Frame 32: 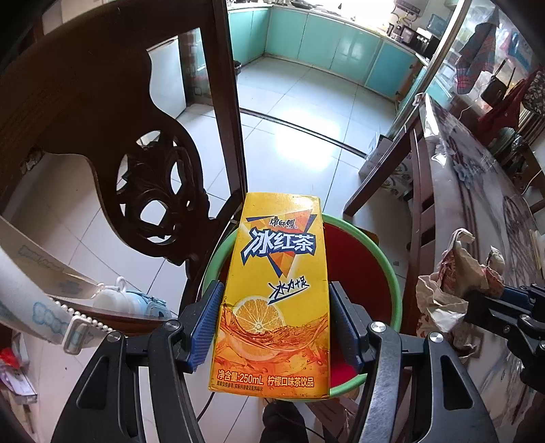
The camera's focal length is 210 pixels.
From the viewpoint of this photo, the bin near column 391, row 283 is twenty-four centimetres away.
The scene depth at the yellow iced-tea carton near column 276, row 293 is ten centimetres.
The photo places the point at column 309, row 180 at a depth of one hundred fifteen centimetres.
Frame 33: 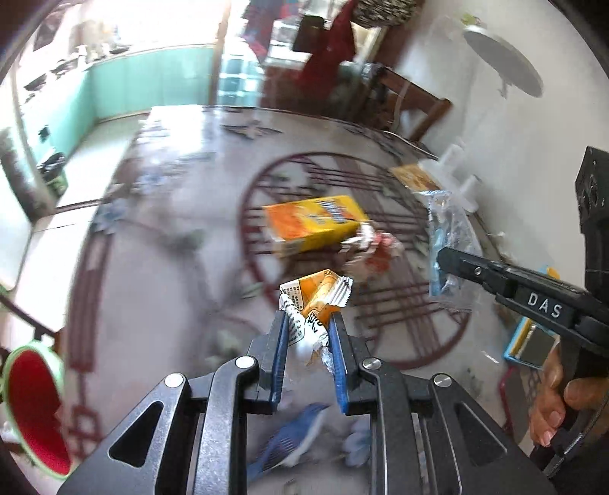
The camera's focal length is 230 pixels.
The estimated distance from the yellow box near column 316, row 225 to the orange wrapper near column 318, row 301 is seventeen centimetres.
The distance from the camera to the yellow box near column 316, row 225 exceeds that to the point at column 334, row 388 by seven centimetres.
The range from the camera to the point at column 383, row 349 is twenty-five centimetres.
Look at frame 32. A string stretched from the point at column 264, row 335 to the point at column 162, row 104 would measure one hundred forty-eight centimetres.
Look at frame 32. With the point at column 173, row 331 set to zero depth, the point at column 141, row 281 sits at seventy-five centimetres.
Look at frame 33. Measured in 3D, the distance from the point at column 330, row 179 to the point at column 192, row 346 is thirty-four centimetres.
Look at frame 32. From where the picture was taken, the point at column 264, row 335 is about nine centimetres away.
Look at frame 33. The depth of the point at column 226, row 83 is eighty centimetres.
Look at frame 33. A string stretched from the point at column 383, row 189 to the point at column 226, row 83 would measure ninety centimetres.
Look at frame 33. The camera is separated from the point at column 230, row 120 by forty-five centimetres.
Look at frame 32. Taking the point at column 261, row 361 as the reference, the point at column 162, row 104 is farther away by ninety-seven centimetres.
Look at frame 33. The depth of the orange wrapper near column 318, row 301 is twelve centimetres.
